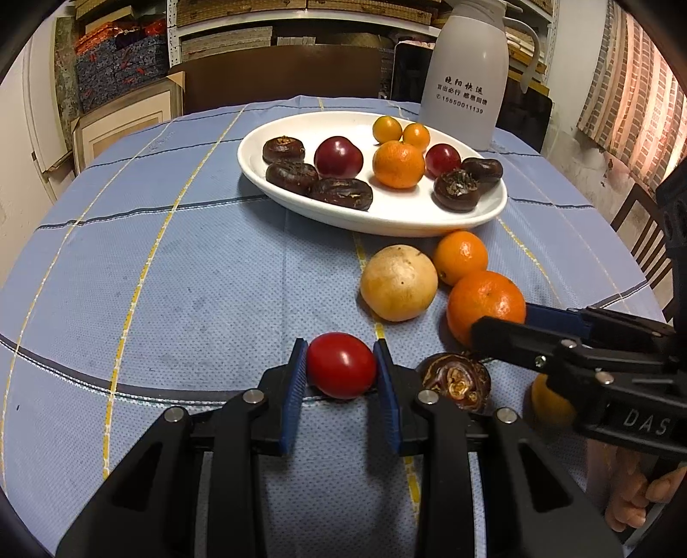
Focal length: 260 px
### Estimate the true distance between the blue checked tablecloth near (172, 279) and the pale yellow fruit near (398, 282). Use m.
Approximately 0.145 m.

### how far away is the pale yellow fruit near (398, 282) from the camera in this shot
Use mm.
Maybe 128 mm.

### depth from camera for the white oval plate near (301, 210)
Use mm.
Roughly 163 mm.

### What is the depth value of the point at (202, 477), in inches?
3.2 in or so.

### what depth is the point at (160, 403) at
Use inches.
I'd estimate 4.0 in.

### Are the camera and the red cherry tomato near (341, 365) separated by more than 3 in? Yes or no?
Yes

